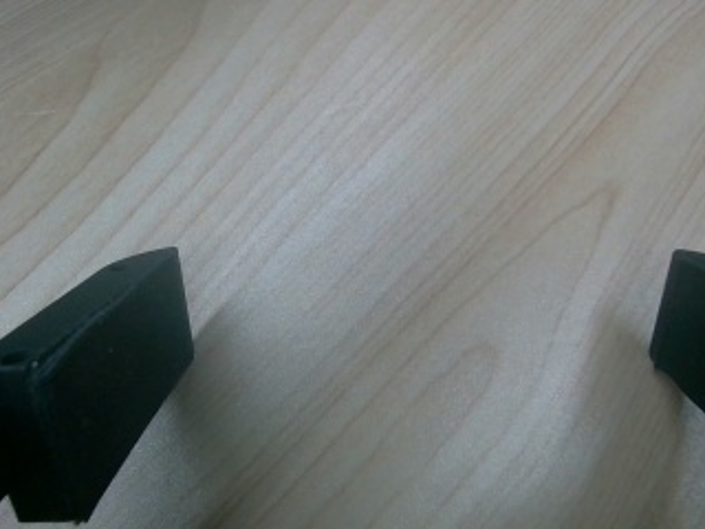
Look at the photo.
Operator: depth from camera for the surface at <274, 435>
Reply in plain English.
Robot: Measured from the camera, the surface at <274, 435> is 3.9 in away.
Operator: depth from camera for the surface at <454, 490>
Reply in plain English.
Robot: Measured from the camera, the surface at <454, 490> is 3.6 in away.
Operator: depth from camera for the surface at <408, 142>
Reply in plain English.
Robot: Measured from the camera, the surface at <408, 142> is 5.0 in away.
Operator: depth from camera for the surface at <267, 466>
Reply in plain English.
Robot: Measured from the camera, the surface at <267, 466> is 3.8 in away.
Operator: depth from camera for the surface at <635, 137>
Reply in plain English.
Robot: Measured from the camera, the surface at <635, 137> is 4.9 in away.
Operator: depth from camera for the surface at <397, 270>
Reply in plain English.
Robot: Measured from the camera, the surface at <397, 270> is 4.4 in away.
